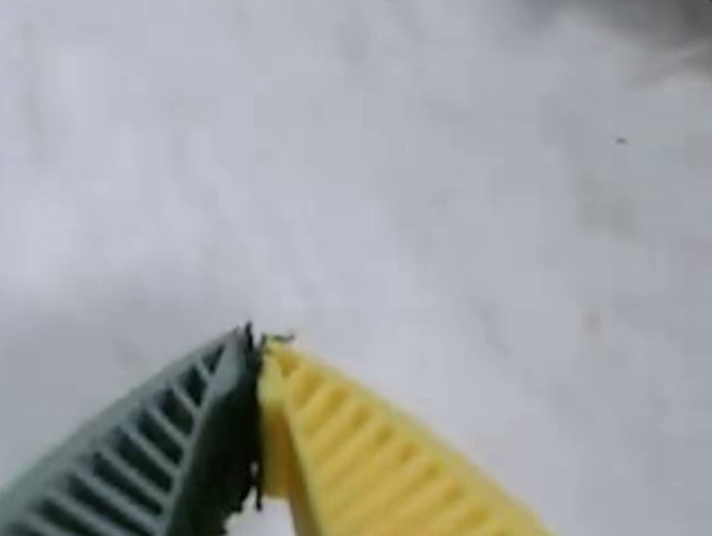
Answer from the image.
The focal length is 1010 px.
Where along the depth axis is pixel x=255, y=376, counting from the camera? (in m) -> 0.123 m
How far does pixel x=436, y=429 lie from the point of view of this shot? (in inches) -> 5.5 in
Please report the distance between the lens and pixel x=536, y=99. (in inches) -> 5.6 in
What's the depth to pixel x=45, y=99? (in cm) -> 14.3 cm
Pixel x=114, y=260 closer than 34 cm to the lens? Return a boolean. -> true
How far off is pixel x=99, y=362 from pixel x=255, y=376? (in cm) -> 2.9 cm
